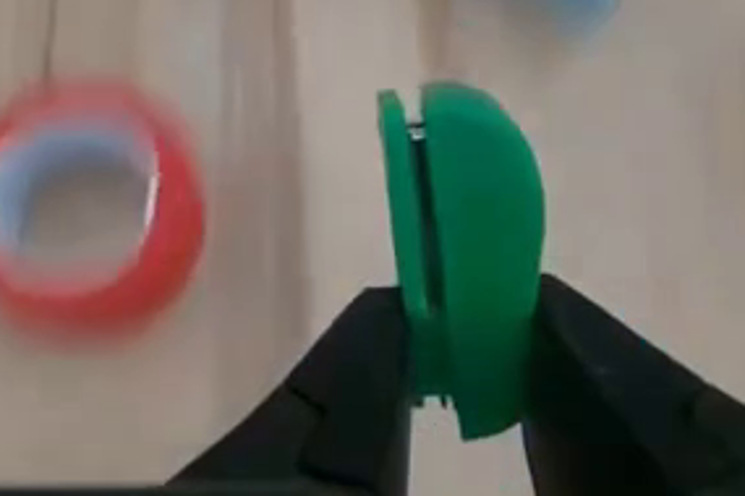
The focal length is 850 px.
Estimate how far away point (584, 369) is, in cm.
7.7
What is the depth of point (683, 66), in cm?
26.2
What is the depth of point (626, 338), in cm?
8.5
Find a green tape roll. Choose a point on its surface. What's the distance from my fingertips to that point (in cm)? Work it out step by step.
Where the fingertips would meet: at (460, 310), depth ≈ 10.9 cm
Green tape roll: at (458, 244), depth ≈ 9.0 cm
Ahead = object depth − fingertip depth = 9.0 − 10.9 = -1.9 cm
Right of the fingertips ≈ -0.2 cm
Down from the fingertips ≈ -1.0 cm
Distance = √(ahead² + right² + down²) = √((-1.9)² + (-0.2)² + (-1.0)²) = 2.2 cm
